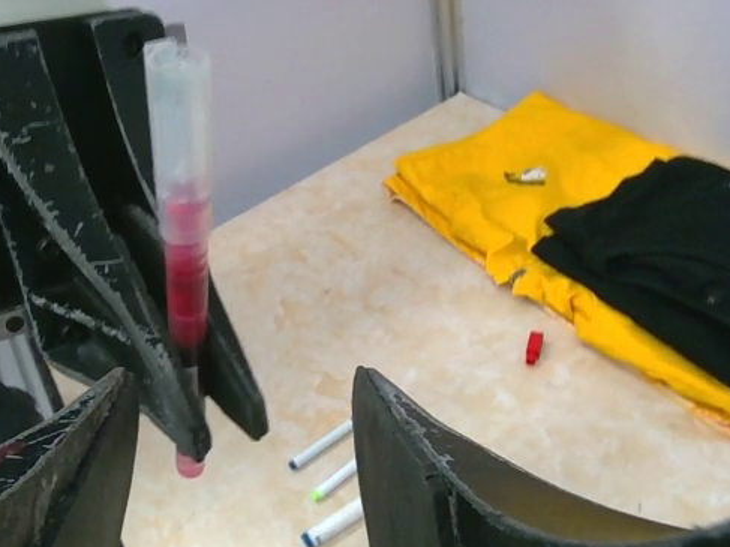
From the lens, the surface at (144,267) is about 18.4 cm away.
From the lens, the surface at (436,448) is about 9.8 cm away.
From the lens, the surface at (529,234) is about 73.0 cm away.
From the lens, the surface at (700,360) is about 58.2 cm away.
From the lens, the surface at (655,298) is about 63.1 cm away.
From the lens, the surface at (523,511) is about 7.5 cm away.
